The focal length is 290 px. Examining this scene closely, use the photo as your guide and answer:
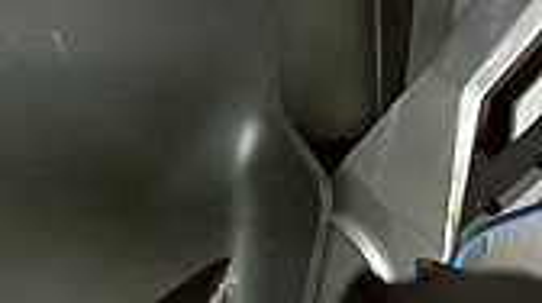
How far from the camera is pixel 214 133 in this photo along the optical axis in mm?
162

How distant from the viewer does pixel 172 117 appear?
0.14 m

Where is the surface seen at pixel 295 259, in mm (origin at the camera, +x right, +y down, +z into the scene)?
(18, 62, 180)

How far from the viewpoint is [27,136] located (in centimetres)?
10.8

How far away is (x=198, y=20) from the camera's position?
0.478 feet

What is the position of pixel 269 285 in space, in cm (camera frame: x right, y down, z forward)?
(0.2, 8.3, 19.0)

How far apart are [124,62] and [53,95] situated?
0.100 ft

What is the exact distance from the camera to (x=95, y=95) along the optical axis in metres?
0.12

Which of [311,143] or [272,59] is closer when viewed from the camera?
[272,59]

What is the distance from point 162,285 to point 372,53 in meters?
0.30

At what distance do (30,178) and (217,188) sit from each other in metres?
0.09

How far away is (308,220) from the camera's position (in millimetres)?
172

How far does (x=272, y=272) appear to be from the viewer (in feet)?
0.61

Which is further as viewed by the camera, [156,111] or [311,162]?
[311,162]

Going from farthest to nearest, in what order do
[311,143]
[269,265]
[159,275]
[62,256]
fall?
[311,143], [269,265], [159,275], [62,256]

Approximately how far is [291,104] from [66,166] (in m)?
0.17

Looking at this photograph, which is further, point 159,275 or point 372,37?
point 372,37

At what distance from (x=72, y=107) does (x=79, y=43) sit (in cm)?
2.6

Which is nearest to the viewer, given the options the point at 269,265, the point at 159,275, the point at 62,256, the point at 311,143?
the point at 62,256

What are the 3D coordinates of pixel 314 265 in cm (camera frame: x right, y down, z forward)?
(2.9, 6.5, 17.8)

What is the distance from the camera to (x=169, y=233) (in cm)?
15.3

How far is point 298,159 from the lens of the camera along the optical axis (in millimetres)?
173

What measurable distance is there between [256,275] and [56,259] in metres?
0.11
